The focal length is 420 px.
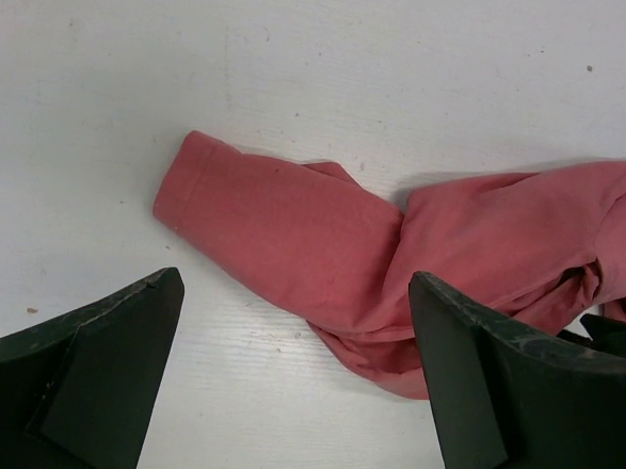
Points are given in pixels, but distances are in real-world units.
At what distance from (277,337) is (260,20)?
0.835 ft

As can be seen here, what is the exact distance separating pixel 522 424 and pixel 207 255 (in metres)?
0.259

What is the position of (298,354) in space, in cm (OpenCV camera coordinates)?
(-1.3, 10.0, 35.0)

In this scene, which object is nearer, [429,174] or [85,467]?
[85,467]

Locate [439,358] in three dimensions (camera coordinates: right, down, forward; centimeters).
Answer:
(3.5, 3.4, 11.6)

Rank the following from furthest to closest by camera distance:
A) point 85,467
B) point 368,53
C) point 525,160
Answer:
point 525,160 > point 368,53 > point 85,467

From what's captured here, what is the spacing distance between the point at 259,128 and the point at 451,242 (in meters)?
0.174

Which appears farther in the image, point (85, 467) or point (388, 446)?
point (388, 446)

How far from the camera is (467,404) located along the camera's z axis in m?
0.096

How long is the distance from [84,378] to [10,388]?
0.022 meters

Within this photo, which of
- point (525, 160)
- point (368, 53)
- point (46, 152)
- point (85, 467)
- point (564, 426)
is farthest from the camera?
point (525, 160)

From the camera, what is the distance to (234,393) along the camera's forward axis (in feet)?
1.115

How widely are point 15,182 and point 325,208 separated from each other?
22.5cm

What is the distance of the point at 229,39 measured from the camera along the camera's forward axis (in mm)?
323

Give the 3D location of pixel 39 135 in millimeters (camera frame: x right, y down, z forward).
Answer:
(-197, -71, 296)

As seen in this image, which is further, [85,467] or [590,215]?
[590,215]

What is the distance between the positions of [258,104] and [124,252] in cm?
15.4

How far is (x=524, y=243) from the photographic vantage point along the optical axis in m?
0.338

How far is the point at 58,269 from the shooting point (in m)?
0.304

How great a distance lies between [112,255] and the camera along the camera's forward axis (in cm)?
31.2

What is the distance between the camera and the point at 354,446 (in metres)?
0.367

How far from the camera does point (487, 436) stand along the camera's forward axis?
0.086m

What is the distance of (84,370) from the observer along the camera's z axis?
3.48 inches
